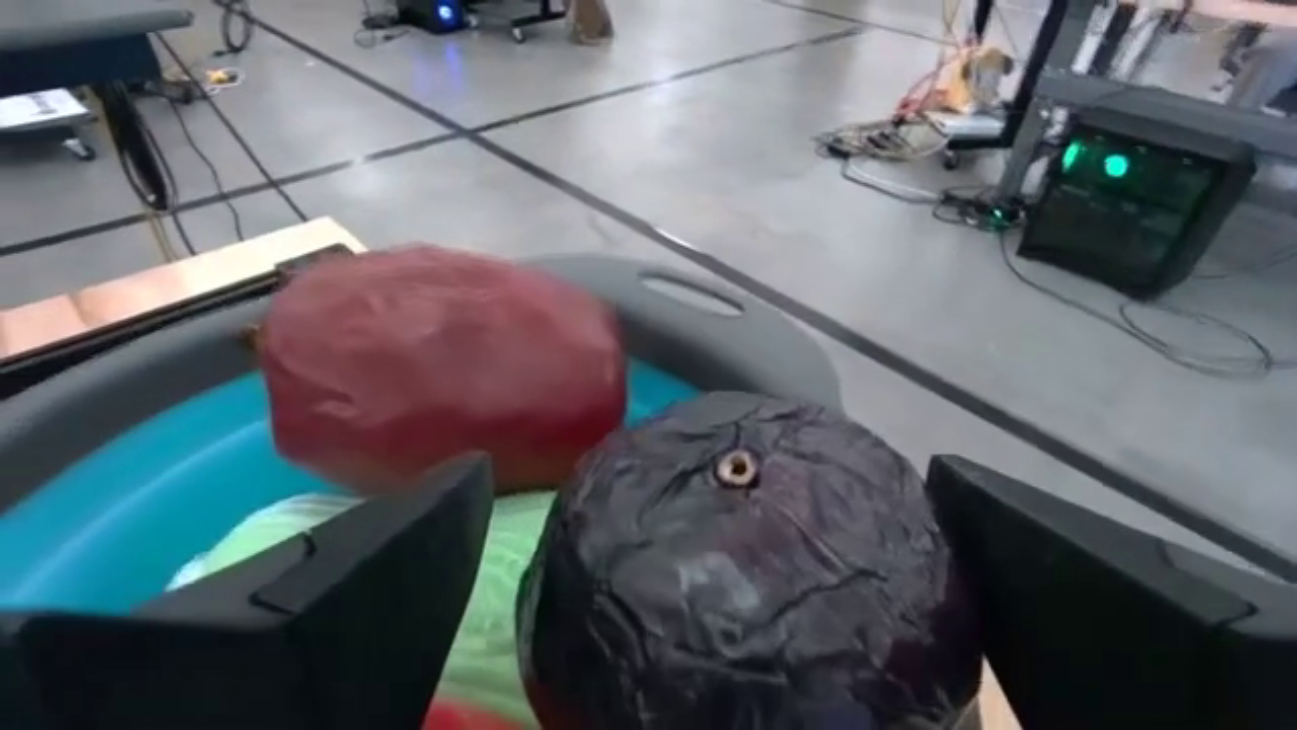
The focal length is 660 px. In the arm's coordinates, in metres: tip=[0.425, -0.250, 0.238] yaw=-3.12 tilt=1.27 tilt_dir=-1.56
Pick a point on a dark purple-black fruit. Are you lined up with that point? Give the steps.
Dark purple-black fruit: pixel (740, 558)
Where the gripper would land if lowered vertically: (714, 482)
Gap right in the image ≈ -0.001 m
Gap up in the image ≈ -0.028 m
Image right, in the arm's axes = (cos(yaw), sin(yaw)) = (cos(-3.12), sin(-3.12)) = (-1.000, -0.022)
Image up, in the arm's axes = (-sin(yaw), cos(yaw)) = (0.022, -1.000)
Move = gap right × image right + gap up × image up = -0.001 × (-1.000, -0.022) + (-0.028) × (0.022, -1.000) = (0.000, 0.028) m
Target = tip + move = (0.425, -0.250) + (0.000, 0.028) = (0.425, -0.222) m
Distance to move = √(0.000² + 0.028²) = 0.028 m
Lined up (within 0.02 m)? 0.028 ≥ 0.02, so no
